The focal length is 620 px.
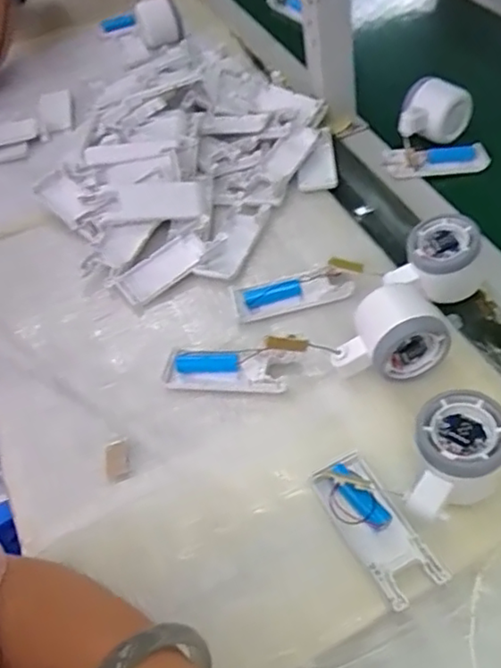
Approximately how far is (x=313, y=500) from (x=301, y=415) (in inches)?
2.63

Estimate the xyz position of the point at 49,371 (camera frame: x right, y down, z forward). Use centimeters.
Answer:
(-16.4, 3.2, 53.3)

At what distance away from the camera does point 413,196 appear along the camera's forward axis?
2.125 feet

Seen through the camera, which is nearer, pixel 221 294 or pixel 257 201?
pixel 221 294

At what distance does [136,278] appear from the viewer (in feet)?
1.90

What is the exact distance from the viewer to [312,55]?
27.49 inches

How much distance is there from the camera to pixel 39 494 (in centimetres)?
45.0

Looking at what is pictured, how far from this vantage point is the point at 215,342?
0.52 metres

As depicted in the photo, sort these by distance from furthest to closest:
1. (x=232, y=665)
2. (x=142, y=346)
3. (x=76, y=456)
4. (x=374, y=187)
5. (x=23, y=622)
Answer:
(x=374, y=187)
(x=142, y=346)
(x=76, y=456)
(x=232, y=665)
(x=23, y=622)

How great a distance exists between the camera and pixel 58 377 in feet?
1.72

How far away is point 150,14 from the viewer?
0.92 m

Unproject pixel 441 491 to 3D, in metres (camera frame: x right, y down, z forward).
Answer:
(0.115, 0.095, 0.361)

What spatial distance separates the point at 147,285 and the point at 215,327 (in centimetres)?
8.7

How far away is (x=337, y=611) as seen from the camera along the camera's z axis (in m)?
0.36

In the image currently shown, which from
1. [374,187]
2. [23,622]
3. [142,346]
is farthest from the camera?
[374,187]

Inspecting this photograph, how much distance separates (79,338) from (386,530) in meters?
0.31

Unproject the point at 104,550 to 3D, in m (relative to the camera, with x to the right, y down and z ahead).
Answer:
(-0.093, 0.141, 0.409)

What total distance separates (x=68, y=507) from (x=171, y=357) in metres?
0.14

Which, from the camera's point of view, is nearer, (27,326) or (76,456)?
(76,456)

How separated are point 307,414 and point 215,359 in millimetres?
92

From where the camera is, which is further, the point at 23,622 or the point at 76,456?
the point at 76,456

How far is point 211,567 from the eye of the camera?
391 mm

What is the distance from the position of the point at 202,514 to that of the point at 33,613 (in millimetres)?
122
